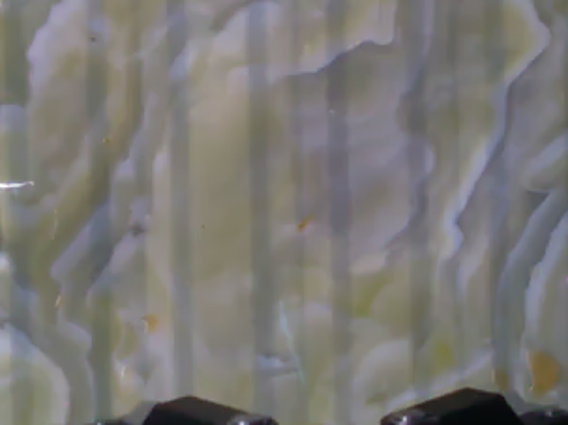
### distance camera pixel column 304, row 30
422 mm

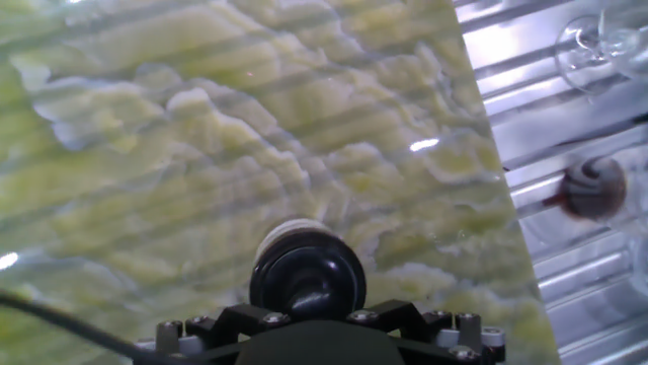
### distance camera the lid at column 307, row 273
208 mm

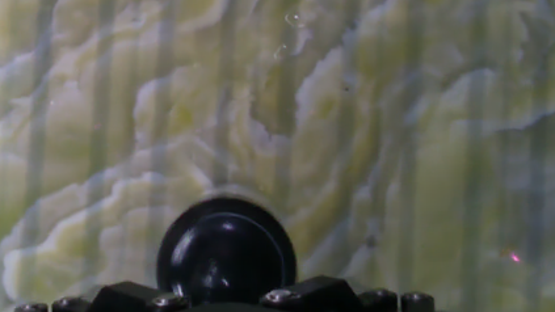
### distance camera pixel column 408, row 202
387 mm

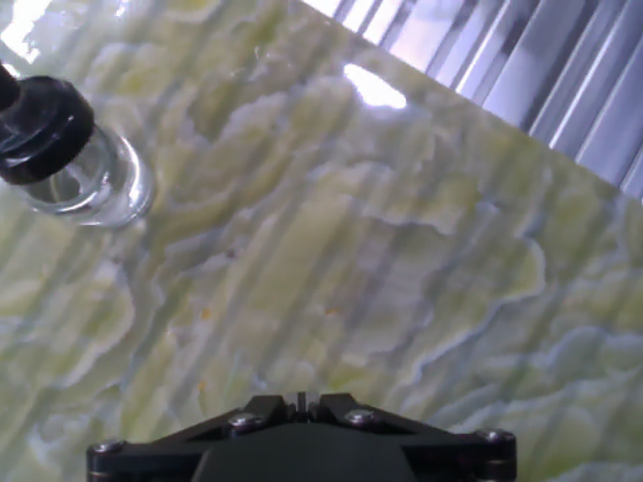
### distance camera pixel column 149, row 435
427 mm

